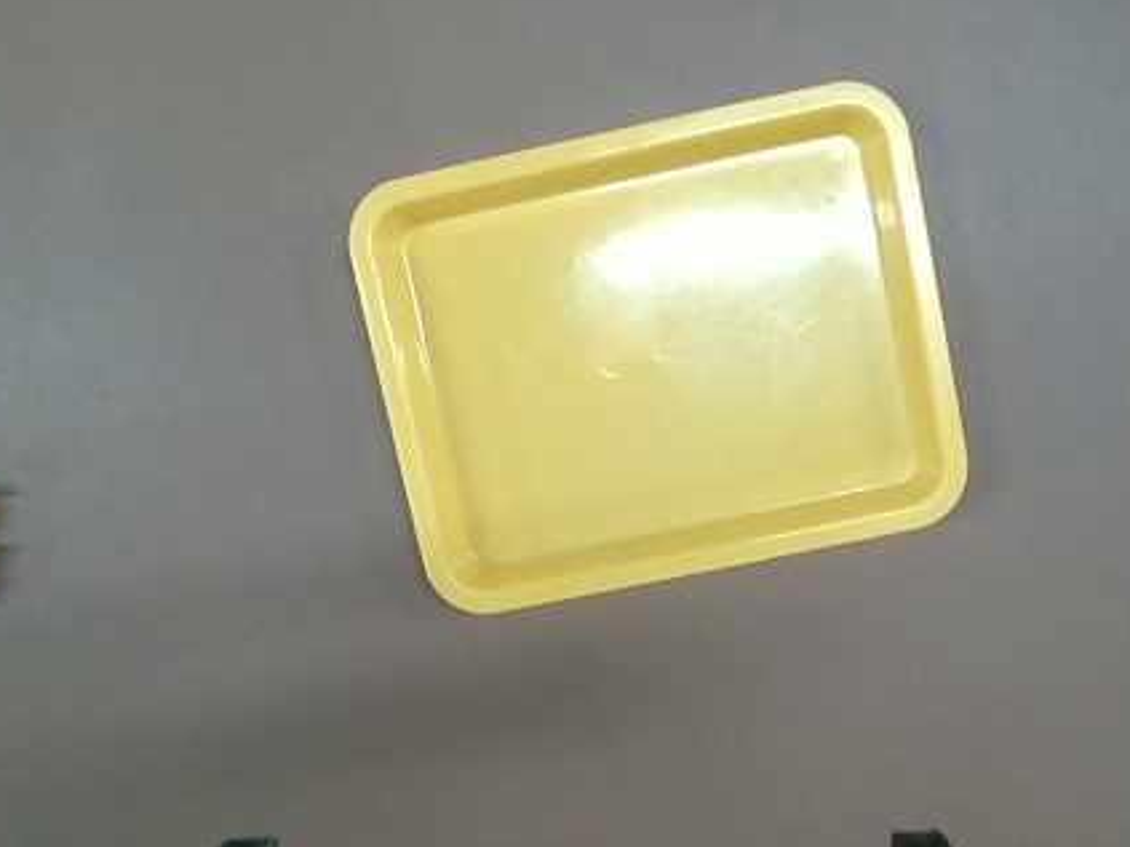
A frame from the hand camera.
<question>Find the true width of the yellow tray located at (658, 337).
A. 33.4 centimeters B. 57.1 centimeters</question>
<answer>A</answer>
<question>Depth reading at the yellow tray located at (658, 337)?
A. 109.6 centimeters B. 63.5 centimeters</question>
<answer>B</answer>
